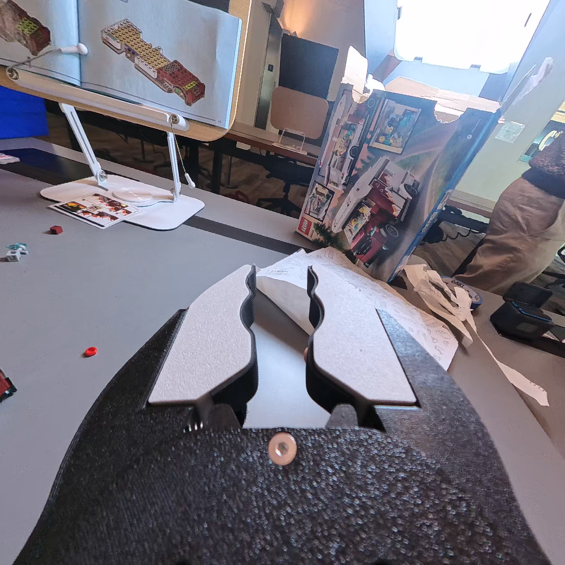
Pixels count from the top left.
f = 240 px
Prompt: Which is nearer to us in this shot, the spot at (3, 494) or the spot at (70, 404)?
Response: the spot at (3, 494)

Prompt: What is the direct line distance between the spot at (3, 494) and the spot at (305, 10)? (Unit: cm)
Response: 660.6 cm

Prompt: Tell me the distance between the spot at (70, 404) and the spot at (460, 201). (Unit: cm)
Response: 200.5 cm

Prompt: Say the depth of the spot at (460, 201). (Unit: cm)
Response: 155.2 cm

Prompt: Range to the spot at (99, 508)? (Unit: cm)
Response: 4.2 cm

